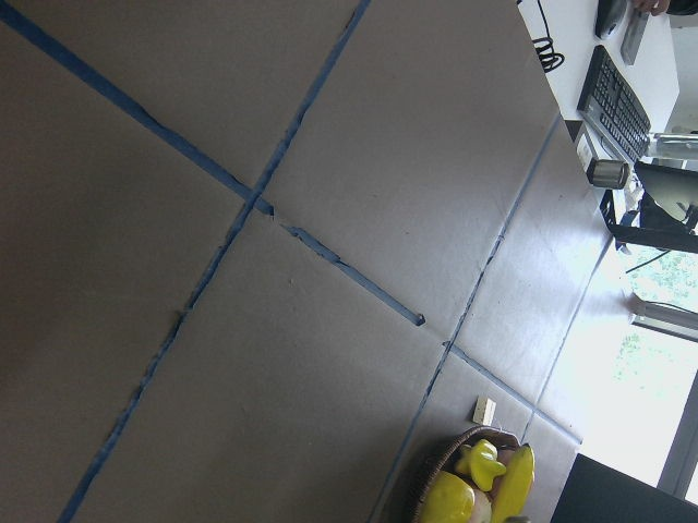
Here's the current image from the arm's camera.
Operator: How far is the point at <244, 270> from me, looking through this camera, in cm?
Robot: About 42.7 cm.
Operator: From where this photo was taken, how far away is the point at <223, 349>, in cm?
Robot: About 42.9 cm from the camera.
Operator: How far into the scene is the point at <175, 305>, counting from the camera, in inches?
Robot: 15.3 in.
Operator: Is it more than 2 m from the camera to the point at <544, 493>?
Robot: no
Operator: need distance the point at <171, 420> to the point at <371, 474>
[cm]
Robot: It's about 31.2 cm.
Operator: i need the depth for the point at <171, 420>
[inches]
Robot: Depth: 16.1 in.
